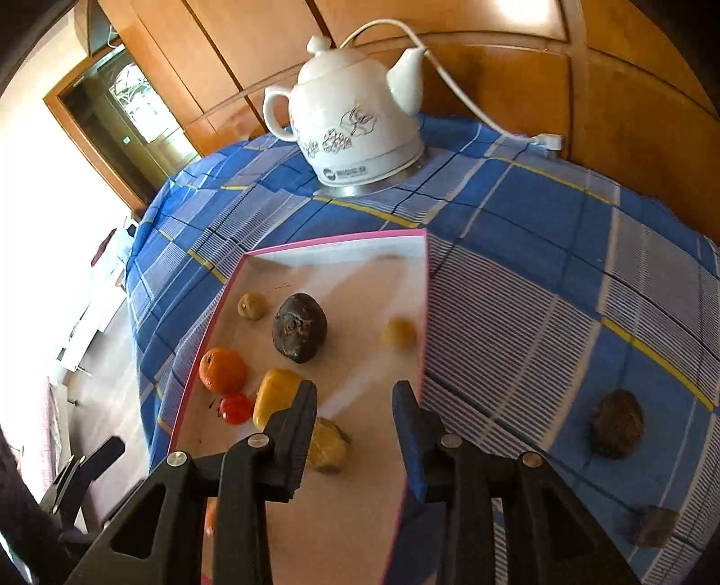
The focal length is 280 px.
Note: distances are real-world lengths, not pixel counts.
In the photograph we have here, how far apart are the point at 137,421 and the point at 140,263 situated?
41.52 inches

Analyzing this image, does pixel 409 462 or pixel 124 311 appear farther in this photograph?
pixel 124 311

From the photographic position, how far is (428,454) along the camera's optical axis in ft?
0.239

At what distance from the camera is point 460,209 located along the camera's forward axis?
0.777ft

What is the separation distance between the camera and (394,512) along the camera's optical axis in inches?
5.19

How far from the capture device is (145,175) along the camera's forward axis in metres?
2.727

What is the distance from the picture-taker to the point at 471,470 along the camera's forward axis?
0.206 ft

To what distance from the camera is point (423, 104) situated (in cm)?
33.5

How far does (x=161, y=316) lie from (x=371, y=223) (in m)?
0.316

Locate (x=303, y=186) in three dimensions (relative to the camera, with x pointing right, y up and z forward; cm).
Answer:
(-7.4, 18.2, 36.2)

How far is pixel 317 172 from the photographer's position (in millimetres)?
310

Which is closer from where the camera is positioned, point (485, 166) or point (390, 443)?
point (390, 443)

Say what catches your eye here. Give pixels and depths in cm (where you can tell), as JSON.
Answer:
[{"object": "pink-rimmed white tray", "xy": [333, 241], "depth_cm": 23.2}, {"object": "small tan fruit", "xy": [398, 333], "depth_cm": 18.0}, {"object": "dark fruit", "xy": [617, 423]}, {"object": "white electric kettle", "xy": [356, 126], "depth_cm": 23.1}]

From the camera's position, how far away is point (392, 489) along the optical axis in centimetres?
14.0

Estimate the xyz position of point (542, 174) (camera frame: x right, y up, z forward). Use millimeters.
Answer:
(213, 158, 230)

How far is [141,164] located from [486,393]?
14.810 feet

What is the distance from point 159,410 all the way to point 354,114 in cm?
36.0
